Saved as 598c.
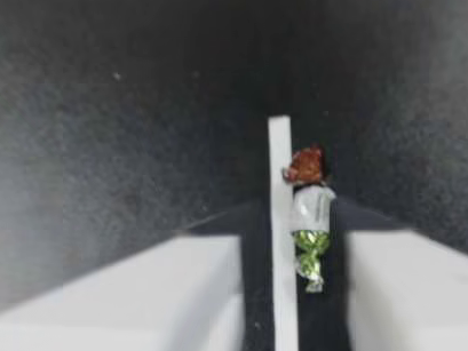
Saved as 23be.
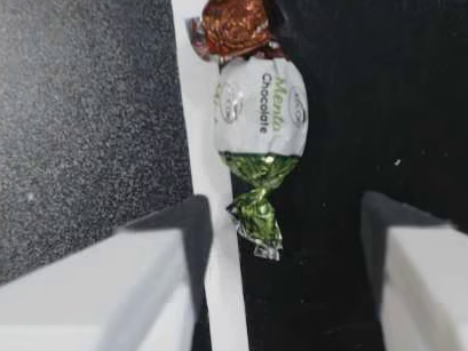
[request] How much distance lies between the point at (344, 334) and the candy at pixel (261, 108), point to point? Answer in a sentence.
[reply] The straight-line distance between the point at (344, 334) and the candy at pixel (261, 108) is 0.058 meters.
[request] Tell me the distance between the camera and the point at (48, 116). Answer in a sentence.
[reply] Measured from the camera, the point at (48, 116) is 0.170 meters away.
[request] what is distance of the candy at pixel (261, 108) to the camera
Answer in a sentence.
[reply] Looking through the camera, the candy at pixel (261, 108) is about 0.145 meters away.
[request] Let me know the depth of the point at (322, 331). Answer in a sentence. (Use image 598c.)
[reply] Seen from the camera, the point at (322, 331) lies at a depth of 0.282 meters.
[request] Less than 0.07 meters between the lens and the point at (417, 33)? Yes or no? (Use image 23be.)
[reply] no
